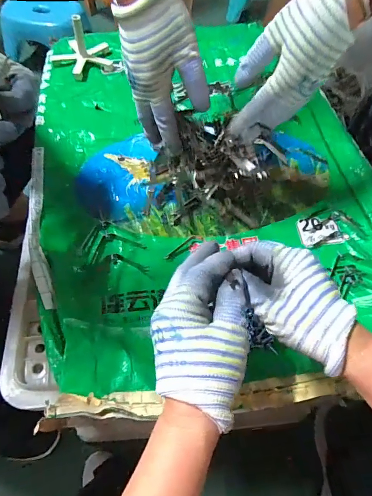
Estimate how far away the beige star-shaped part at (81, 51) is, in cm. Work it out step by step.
Edges: (73, 15), (112, 69)
Actual span ≈ 11.6 cm
Span in the image = √((112 − 73)² + (69 − 15)²) = 67 px
Focal length ≈ 350 px
Depth = focal length × actual span ÷ span in the image = 350 × 11.6 ÷ 67 = 60.6 cm
